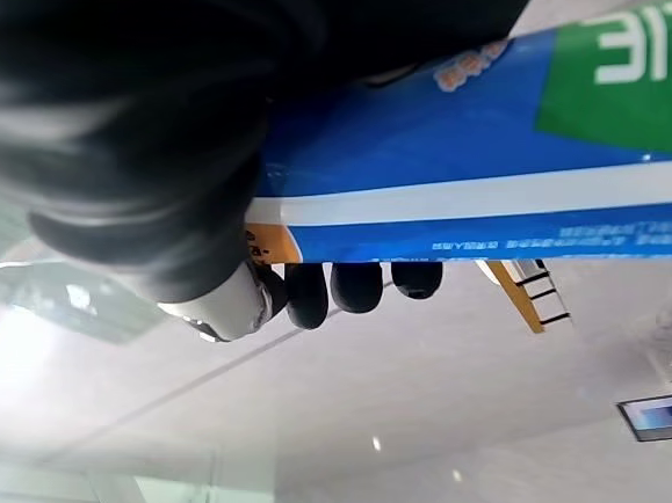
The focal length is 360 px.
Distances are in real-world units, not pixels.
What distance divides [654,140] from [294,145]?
6.8 centimetres

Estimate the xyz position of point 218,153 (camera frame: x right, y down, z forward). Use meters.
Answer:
(-0.020, -0.016, 0.062)

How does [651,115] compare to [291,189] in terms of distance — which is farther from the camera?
[291,189]

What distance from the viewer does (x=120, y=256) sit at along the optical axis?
71 mm

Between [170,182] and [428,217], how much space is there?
0.054 meters

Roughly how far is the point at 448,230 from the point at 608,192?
0.030m

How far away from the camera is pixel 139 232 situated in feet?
0.223

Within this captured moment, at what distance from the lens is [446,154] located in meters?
0.081

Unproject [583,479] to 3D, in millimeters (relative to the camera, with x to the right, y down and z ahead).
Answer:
(738, 682, 1088)

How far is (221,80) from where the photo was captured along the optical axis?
0.187ft

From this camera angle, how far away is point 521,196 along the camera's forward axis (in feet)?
0.258

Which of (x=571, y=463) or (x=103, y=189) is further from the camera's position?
(x=571, y=463)

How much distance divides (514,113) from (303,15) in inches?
1.75

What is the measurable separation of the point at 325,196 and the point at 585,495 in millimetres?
1431

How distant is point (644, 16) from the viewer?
6.7 centimetres

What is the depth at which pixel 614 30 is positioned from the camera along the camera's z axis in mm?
68

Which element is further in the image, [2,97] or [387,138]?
[387,138]

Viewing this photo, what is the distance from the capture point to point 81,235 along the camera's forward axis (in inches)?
2.61

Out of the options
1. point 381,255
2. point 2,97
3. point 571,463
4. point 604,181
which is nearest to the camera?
point 2,97

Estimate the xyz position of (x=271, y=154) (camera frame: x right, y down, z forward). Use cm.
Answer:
(-1.5, -2.2, 8.5)

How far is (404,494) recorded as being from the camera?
133.8 cm

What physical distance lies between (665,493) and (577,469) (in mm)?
208

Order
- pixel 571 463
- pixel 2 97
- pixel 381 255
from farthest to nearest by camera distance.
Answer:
1. pixel 571 463
2. pixel 381 255
3. pixel 2 97
